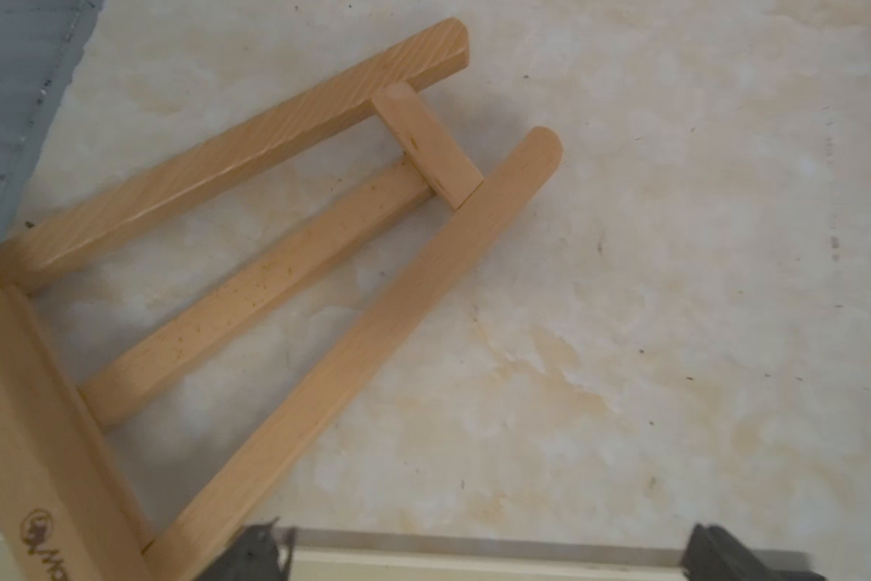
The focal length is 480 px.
**Am I to the right of the small wooden easel at (103,574), meaning I should slide left? (yes/no)**
yes

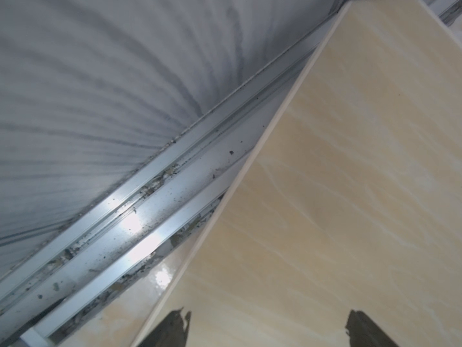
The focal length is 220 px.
**Am I to the right of the board at (390,211), meaning I should slide left? (yes/no)**
no

